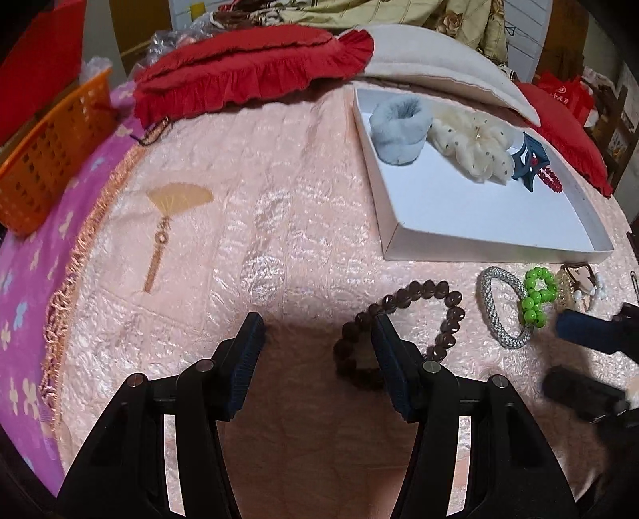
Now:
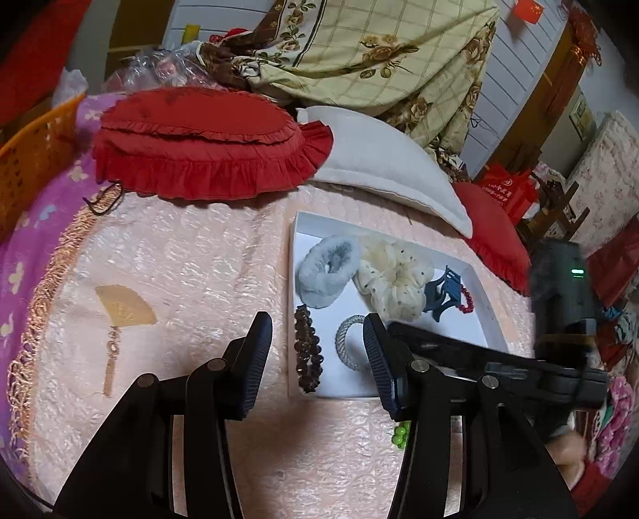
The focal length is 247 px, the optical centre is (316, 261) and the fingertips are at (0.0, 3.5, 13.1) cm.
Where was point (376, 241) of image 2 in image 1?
[444, 107]
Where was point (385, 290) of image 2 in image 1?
[469, 147]
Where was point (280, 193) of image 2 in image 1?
[333, 83]
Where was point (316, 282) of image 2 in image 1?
[390, 128]
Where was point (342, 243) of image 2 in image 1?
[409, 99]
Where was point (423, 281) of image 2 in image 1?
[505, 143]
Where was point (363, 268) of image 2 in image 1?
[438, 126]
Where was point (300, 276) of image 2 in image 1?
[371, 126]
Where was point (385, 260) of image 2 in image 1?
[460, 124]
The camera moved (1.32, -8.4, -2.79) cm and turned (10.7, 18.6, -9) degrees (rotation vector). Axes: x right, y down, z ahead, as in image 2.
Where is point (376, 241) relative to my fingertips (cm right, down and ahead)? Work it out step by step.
Same point in image 1: (444, 107)
Lens distortion: too large to triangulate
Depth ≈ 30.8 cm
Right of the camera ≈ 7.6 cm
Down from the camera ≈ -2.6 cm
Offset = (right, down, depth) - fingertips = (7.6, -2.6, 30.8) - (0.0, 3.5, 13.1) = (7.6, -6.1, 17.7) cm
Between the fingers? no
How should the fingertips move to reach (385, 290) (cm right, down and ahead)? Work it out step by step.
Same point in image 1: (469, 147)
Lens distortion: too large to triangulate
Depth ≈ 25.9 cm
Right of the camera ≈ 7.6 cm
Down from the camera ≈ 3.2 cm
Offset = (right, down, depth) - fingertips = (7.6, 3.2, 25.9) - (0.0, 3.5, 13.1) = (7.6, -0.3, 12.8) cm
Between the fingers? no
